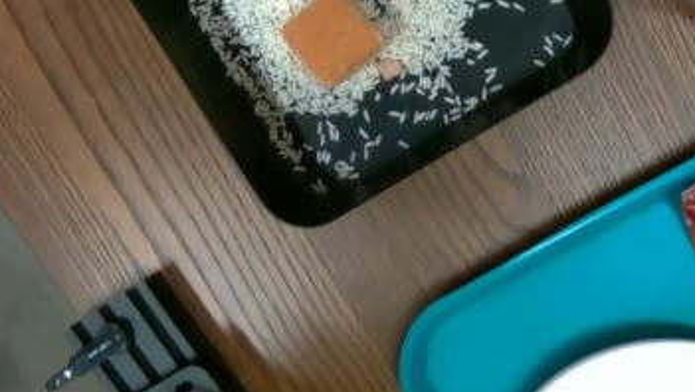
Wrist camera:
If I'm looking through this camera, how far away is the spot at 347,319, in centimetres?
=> 36.9 centimetres
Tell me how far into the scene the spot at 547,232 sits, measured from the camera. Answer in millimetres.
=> 339 millimetres
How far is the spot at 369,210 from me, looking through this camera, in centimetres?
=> 35.6 centimetres
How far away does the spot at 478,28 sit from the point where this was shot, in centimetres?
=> 32.4 centimetres
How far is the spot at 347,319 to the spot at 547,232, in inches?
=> 4.8 inches
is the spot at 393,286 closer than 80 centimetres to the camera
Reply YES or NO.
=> YES
